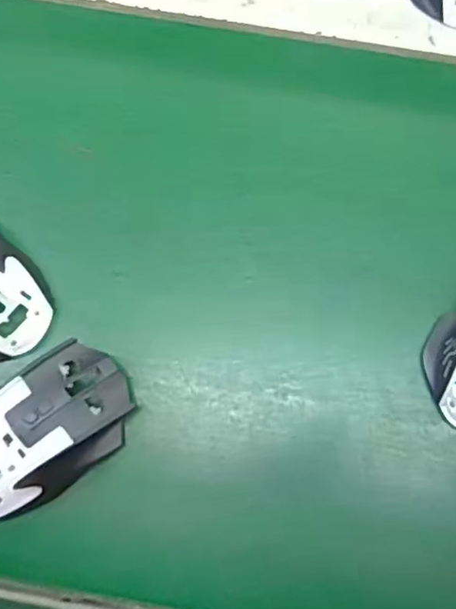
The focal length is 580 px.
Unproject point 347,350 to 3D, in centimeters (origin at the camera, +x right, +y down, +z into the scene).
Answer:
(8.3, 3.0, 39.7)

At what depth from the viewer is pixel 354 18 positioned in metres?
0.432

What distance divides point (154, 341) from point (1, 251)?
117 millimetres

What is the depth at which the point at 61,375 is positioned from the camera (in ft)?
1.237

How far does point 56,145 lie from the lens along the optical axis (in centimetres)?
44.2

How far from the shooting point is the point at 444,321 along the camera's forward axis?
0.376 meters

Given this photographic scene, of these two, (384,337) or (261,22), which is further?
(261,22)

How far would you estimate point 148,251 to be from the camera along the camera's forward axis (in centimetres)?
43.1

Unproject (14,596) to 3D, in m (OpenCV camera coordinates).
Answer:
(-0.119, 0.165, 0.374)

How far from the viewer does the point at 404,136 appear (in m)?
0.396

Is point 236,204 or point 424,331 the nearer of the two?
point 424,331

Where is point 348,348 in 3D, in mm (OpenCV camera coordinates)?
(84, 29, 397)

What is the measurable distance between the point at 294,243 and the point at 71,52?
0.228 m

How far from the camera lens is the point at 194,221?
1.412ft

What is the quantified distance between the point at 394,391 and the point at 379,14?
292 millimetres

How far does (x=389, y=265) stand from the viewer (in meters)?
0.398

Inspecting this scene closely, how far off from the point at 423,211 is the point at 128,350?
23.0cm

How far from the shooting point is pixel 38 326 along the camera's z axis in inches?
15.94

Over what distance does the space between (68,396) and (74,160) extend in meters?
0.176

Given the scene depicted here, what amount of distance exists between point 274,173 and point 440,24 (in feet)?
0.581
